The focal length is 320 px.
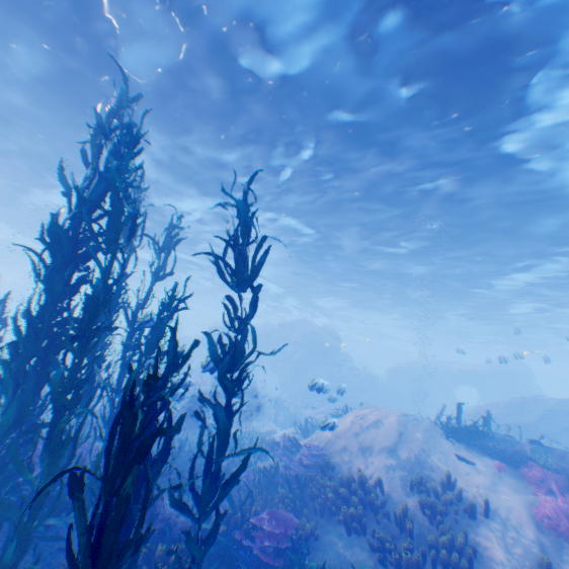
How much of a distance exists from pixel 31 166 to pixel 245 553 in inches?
828

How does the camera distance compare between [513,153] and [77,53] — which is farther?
[513,153]

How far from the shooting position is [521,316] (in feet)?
94.5

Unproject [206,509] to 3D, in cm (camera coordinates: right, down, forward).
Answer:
(-114, 328, 461)

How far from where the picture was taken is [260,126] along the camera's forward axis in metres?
12.0

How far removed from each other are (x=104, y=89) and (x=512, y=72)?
12.7m

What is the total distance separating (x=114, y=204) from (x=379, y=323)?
135ft

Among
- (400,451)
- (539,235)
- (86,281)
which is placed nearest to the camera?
(86,281)

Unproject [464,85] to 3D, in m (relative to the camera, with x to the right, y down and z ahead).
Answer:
(4.98, -5.50, 9.16)

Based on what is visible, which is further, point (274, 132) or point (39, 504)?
point (274, 132)

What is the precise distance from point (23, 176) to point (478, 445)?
26833 mm

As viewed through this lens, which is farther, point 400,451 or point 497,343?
point 497,343

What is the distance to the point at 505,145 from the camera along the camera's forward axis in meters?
10.9

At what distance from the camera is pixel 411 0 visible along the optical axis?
747 centimetres

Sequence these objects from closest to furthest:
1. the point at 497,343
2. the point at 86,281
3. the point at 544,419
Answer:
the point at 86,281, the point at 544,419, the point at 497,343

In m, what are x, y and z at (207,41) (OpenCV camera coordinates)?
(-2.16, -6.76, 9.22)

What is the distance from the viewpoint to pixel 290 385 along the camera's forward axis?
31223mm

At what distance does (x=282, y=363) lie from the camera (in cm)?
3274

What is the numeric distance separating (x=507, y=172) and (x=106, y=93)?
48.7 feet

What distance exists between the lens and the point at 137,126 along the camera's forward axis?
21.8 feet

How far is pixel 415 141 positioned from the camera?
1141 centimetres

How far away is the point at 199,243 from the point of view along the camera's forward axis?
2513 cm

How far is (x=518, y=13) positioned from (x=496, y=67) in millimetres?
1283
